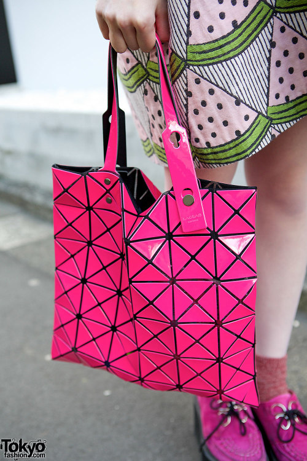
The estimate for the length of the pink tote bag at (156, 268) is 21.3 inches.
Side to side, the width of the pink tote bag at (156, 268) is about 12.4 inches.
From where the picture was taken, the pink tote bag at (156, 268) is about 37.0 inches away.
